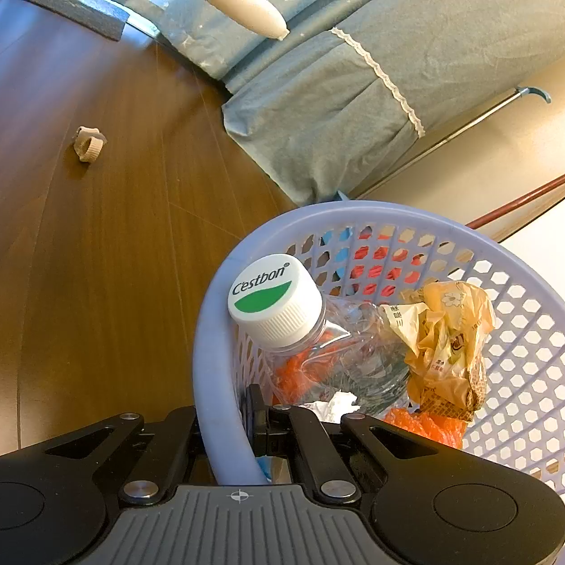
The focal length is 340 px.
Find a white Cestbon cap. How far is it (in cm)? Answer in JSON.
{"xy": [273, 299], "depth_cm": 11.2}
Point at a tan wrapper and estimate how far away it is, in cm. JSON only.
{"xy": [446, 325], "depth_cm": 14.0}
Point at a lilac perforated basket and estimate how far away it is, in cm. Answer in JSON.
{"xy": [363, 250], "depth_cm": 20.3}
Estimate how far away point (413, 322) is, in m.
0.145
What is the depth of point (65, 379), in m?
0.197
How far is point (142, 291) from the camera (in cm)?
28.6
